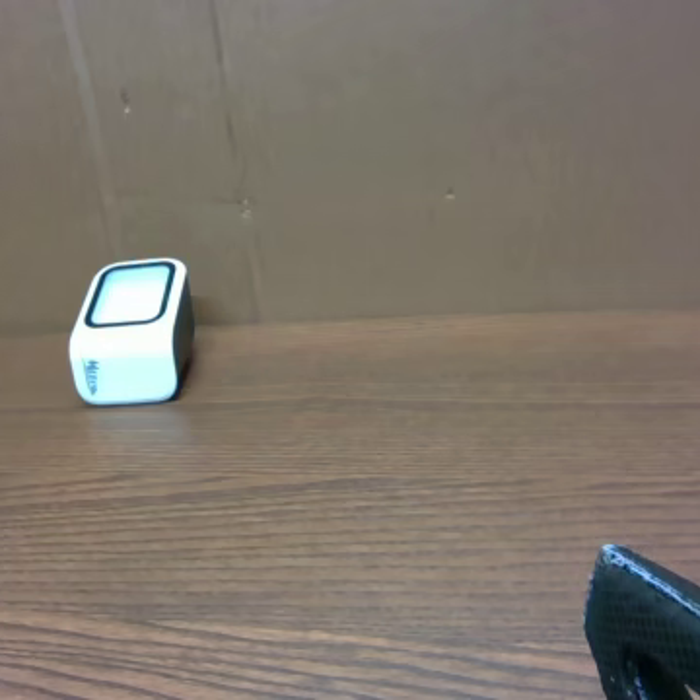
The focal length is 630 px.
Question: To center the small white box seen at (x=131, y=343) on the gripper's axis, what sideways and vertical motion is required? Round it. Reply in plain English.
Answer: Move 12 centimetres to the left and 14 centimetres down.

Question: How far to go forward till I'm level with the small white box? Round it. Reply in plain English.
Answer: 40 centimetres.

